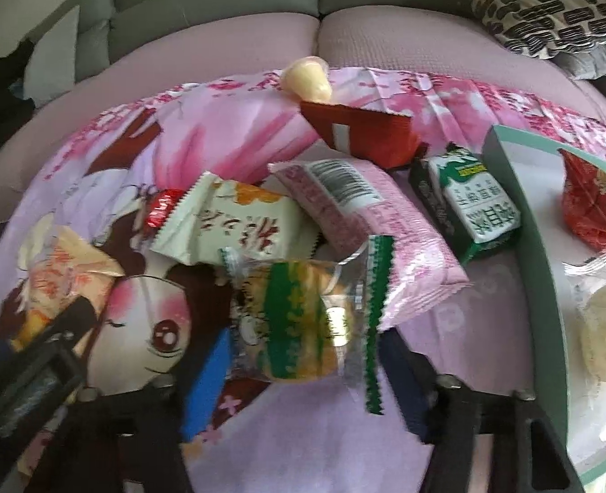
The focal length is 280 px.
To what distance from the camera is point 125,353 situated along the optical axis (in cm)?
12.8

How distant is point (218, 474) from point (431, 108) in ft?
0.997

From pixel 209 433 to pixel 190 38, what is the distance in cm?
77.0

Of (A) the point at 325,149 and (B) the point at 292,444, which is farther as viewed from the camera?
(A) the point at 325,149

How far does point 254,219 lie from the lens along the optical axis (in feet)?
0.471

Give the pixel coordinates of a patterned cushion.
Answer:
(545, 11)

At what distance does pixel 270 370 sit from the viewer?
99 millimetres

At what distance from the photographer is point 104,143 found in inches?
9.50

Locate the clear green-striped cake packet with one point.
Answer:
(298, 318)

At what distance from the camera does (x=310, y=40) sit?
47.0 cm

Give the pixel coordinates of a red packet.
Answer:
[590,205]

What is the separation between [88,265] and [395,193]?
18.3cm

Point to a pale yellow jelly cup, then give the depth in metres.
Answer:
(308,79), 0.217 metres

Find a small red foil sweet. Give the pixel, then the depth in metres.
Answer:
[161, 207], 0.159 metres

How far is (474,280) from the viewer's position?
0.128 metres

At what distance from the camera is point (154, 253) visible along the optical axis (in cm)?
16.0

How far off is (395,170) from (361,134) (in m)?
0.042

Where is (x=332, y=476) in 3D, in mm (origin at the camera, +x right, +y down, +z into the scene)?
(13, 100, 89)

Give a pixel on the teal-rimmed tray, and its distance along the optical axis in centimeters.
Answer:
(537, 250), 10.6 centimeters

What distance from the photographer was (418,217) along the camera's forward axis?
0.390 ft

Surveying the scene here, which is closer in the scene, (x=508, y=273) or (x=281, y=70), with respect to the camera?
(x=508, y=273)

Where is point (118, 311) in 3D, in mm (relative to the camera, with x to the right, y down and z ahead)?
(-116, 40, 143)
